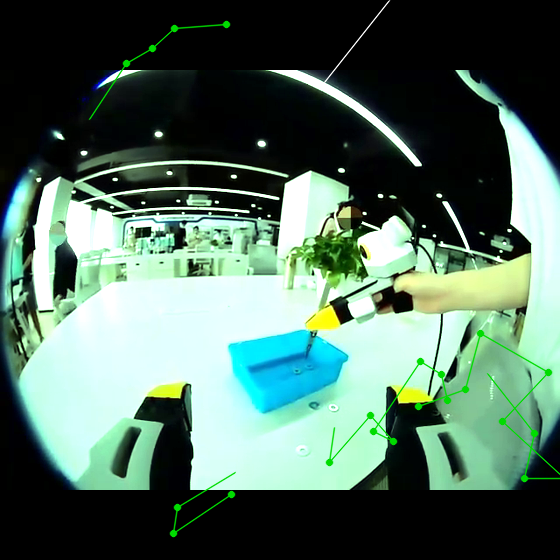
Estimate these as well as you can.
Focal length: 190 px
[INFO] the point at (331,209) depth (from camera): 9.8 ft
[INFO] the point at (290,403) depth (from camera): 0.8 ft
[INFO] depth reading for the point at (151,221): 12.9 ft
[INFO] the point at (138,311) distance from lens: 1.5 ft
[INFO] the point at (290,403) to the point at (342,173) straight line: 11.8 ft
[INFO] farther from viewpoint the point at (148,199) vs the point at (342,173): The point at (148,199)
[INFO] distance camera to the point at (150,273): 6.3 ft
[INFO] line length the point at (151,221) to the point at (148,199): 2.4 ft
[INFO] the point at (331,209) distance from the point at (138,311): 10.6 ft
